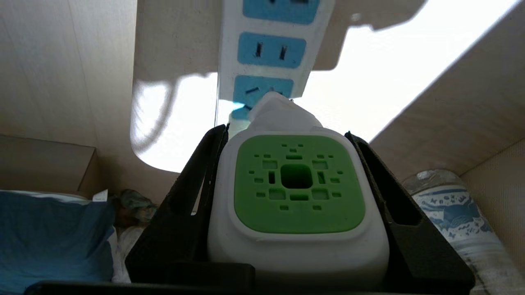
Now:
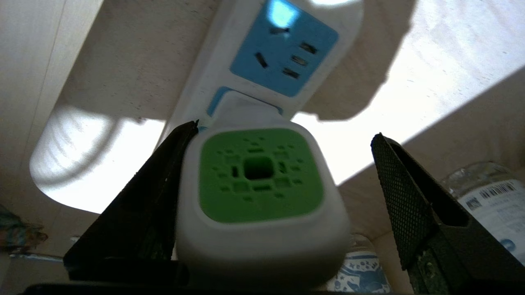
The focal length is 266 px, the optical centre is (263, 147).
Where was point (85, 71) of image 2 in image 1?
[138, 50]
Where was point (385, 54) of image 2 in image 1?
out of view
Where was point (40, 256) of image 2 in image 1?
hidden
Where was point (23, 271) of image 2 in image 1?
hidden
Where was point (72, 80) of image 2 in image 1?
[132, 60]
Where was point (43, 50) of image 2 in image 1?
[126, 56]
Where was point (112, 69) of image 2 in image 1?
[156, 43]
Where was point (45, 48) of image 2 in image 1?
[127, 53]
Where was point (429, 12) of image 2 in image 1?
out of view
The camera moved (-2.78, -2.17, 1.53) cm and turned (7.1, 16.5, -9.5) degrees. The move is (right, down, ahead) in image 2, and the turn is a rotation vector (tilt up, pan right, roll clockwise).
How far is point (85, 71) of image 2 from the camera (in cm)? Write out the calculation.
Match in image 1: (138, 50)
Lens distortion: small
Corrected for the turn = (138, 50) rotated by (-7.1, -16.5, 9.5) degrees = (56, 43)
Parallax in x = 56 − 85 = -29 px
Pixels from centre = 56 − 263 = -207 px
Depth = (focal length × move right − pixels from centre × move ahead) / parallax = (266 × (-2.78) − (-207) × 1.53) / (-29) = (-739.48 − (-316.71)) / (-29) = -422.77 / (-29) = 14.6 cm
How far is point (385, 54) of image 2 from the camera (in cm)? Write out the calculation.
Match in image 1: out of view, so can't triangulate
Estimated depth ≈ 15.7 cm
